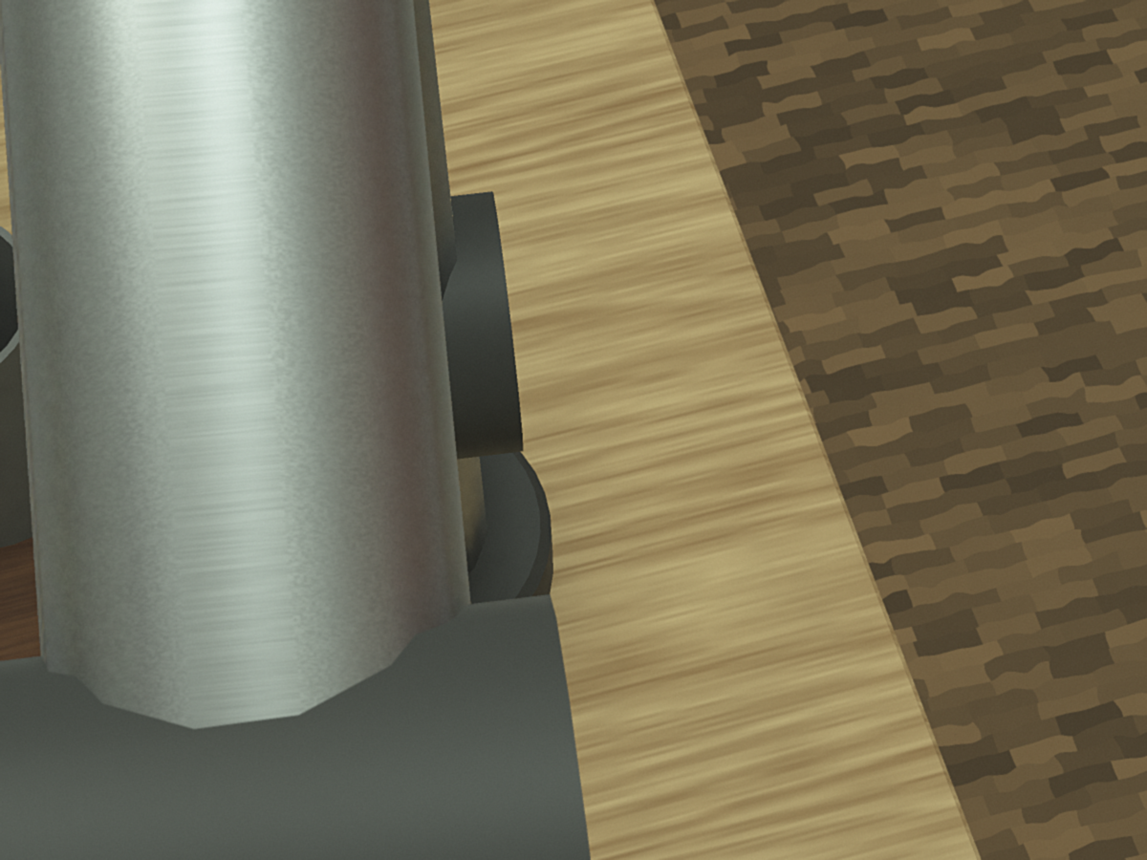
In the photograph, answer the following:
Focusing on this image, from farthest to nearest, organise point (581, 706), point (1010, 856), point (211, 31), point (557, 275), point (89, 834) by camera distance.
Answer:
point (1010, 856)
point (557, 275)
point (581, 706)
point (211, 31)
point (89, 834)

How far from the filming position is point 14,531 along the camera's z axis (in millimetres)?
997

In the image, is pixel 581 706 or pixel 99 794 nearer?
pixel 99 794

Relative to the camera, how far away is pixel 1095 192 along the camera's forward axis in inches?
82.76

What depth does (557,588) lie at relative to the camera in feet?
3.25

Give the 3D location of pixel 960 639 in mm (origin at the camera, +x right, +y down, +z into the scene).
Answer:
(286, 155, 1894)

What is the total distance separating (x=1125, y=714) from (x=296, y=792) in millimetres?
1570

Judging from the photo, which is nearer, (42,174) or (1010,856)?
(42,174)

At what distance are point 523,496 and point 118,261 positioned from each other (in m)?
0.59

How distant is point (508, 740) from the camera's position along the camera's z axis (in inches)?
14.33

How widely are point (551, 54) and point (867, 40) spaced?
1.11 m

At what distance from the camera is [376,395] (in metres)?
0.39

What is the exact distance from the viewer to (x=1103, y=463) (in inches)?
77.52

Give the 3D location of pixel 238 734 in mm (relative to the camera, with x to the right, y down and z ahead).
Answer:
(-48, 44, 366)

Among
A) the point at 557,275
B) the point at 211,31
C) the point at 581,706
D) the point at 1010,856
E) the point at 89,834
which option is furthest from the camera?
the point at 1010,856

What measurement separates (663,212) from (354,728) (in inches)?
28.79

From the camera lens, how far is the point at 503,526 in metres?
0.96

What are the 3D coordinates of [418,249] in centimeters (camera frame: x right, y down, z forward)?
(-2.4, -2.8, 40.1)

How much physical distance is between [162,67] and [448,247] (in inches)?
16.49

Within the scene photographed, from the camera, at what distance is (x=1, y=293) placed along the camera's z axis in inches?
38.86

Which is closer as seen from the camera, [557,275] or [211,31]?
[211,31]

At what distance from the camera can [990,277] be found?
6.761ft
